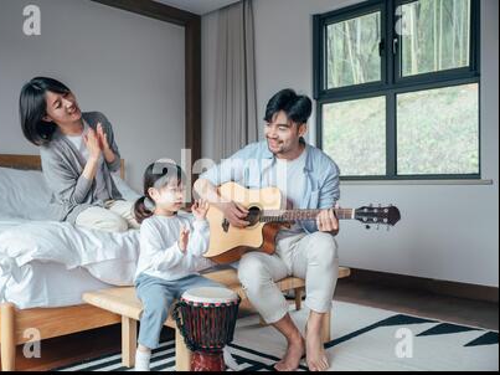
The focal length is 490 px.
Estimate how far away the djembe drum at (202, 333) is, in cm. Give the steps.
Edge pixels: (206, 286), (206, 371)
Actual size: about 27.5 cm
Size in pixels = 371 - 286 = 85 px
Depth = focal length * actual size / size in pixels = 490 * 27.5 / 85 = 158.5 cm
